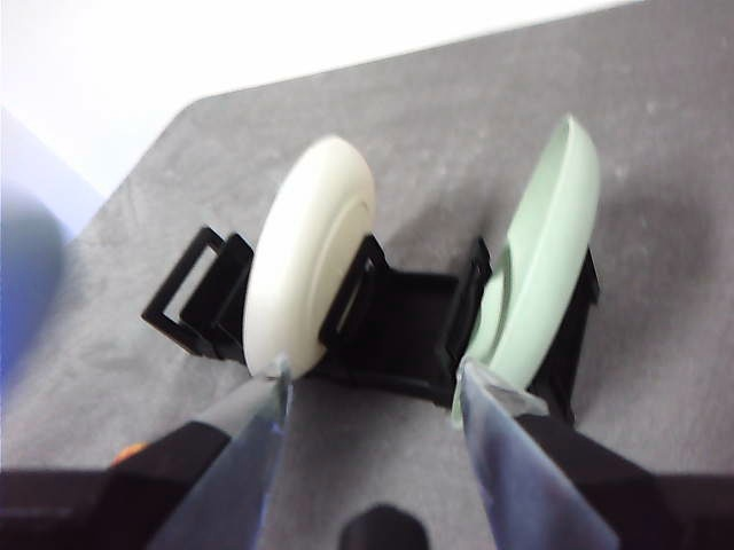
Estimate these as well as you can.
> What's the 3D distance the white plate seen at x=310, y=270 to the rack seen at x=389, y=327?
0.145 m.
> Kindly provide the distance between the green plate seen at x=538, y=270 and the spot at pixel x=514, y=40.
0.530 m.
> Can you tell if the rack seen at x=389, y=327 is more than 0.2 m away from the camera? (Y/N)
Y.
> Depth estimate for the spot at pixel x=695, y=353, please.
0.342 m.
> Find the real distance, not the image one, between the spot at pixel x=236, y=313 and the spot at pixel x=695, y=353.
0.363 m.
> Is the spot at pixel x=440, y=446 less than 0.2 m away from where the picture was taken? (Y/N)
N.
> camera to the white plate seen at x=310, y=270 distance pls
0.339 m.
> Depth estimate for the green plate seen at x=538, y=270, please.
0.230 m.
